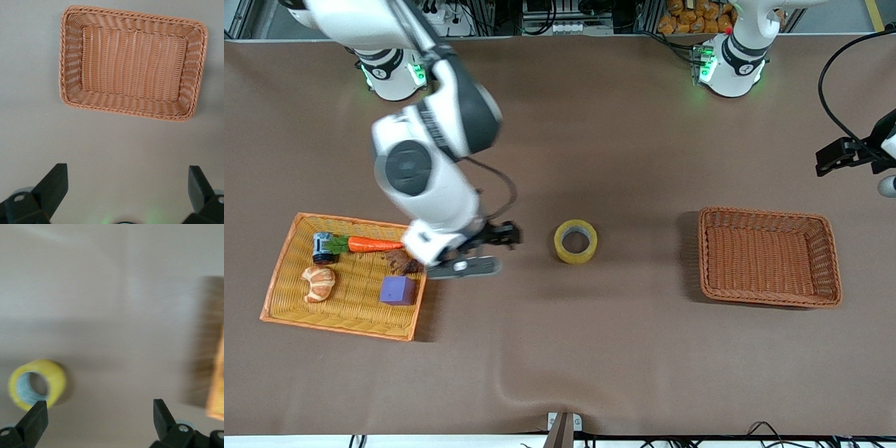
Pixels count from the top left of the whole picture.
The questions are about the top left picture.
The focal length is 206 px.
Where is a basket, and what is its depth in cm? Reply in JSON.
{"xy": [70, 54], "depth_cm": 51.6}
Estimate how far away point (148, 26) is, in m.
0.497
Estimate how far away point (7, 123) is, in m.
0.604
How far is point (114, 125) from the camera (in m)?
0.594
